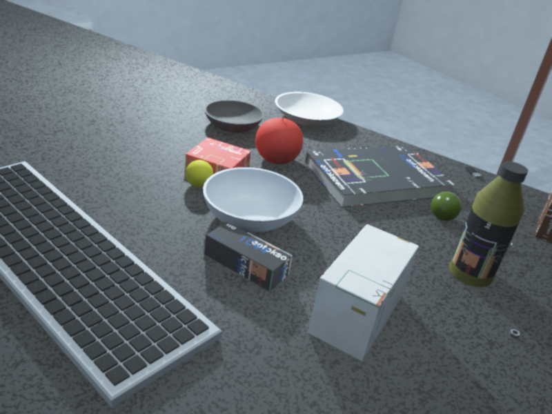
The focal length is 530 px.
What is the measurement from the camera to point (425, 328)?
2.024 ft

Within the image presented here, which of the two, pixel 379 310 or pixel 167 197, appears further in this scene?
pixel 167 197

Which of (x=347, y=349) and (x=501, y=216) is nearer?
(x=347, y=349)

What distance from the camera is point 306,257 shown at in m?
0.700

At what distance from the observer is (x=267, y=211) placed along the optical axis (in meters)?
0.773

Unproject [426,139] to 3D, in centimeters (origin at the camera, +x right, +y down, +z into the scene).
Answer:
(79.6, -36.0, 283.4)

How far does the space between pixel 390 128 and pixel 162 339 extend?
2529 millimetres

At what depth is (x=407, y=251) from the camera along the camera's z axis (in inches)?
23.69

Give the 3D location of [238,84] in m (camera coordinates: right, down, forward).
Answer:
(-0.085, -0.275, 1.201)

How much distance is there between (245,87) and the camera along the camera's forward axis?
1.189 meters

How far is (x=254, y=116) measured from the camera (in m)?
1.022

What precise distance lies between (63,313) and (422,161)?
64.1cm

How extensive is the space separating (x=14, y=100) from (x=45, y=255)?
0.498m

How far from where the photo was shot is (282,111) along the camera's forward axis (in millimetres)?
1033

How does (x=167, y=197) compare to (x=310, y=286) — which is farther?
(x=167, y=197)

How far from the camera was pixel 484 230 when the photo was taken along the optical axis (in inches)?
25.70

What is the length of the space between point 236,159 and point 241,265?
25.1 centimetres

